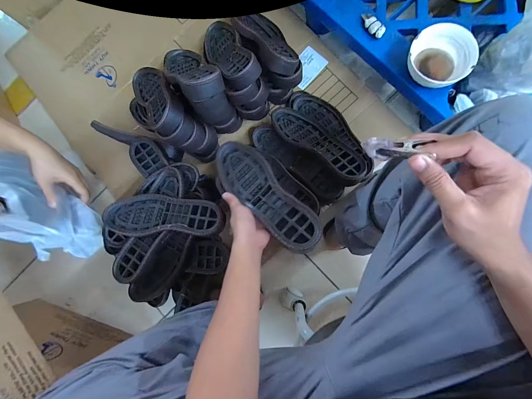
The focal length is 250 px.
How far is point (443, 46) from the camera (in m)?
0.468
